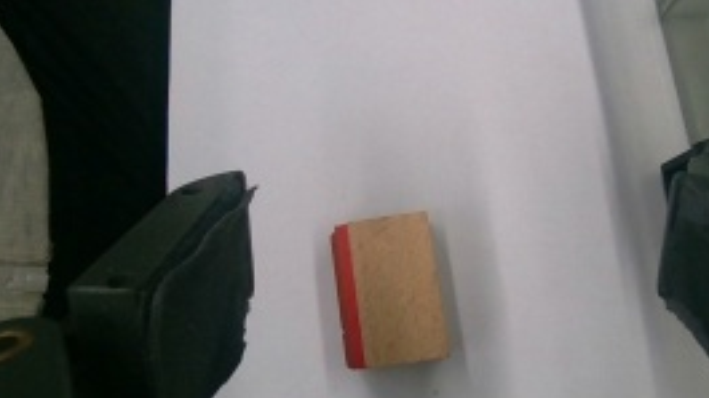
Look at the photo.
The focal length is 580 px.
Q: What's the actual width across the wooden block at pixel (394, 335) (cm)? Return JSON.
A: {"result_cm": 2.4}
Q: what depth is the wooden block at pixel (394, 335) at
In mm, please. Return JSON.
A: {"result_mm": 138}
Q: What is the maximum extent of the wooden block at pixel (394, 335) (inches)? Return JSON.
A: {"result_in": 1.3}
